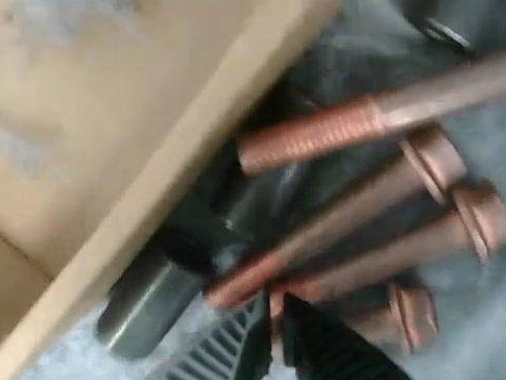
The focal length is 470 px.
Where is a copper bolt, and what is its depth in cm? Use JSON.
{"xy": [479, 223], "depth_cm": 11.5}
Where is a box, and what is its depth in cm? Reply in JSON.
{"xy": [105, 122], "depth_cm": 13.2}
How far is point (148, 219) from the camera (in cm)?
10.4
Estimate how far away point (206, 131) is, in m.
0.088
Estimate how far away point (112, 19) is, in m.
0.123
